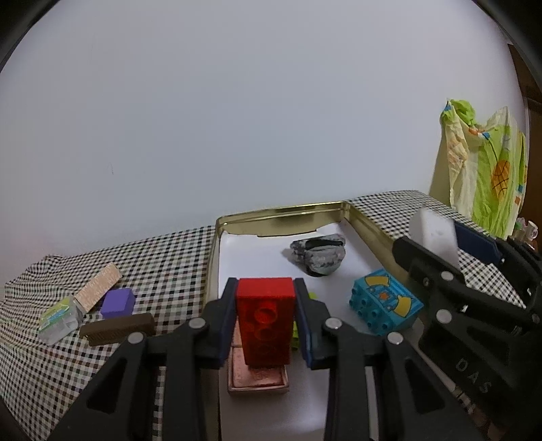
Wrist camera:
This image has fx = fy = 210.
### What's the spatial distance between the surface at (x=173, y=393) and the surface at (x=151, y=80)?
37.6 cm

### how far away is the surface at (x=182, y=145) from the surface at (x=398, y=93)
48.3 cm

### From where this photo was taken, how far away is the surface at (x=398, y=93)?
33.2 cm

### distance from camera to the surface at (x=151, y=80)?
23.1 cm

### Which has the lower depth value, the surface at (x=173, y=393) or the surface at (x=125, y=169)?
the surface at (x=173, y=393)

### Estimate the camera's range to the surface at (x=385, y=75).
30.5 cm

